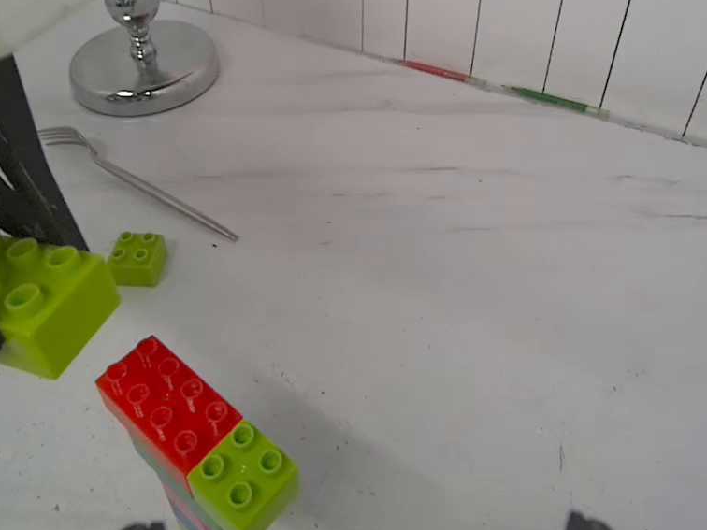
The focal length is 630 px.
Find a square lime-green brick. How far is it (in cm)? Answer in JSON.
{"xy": [245, 479], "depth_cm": 24.7}
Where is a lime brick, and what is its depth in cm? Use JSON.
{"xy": [138, 253], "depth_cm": 43.7}
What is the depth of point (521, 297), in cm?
43.2
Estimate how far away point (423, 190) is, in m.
0.513
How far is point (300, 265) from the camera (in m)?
0.456
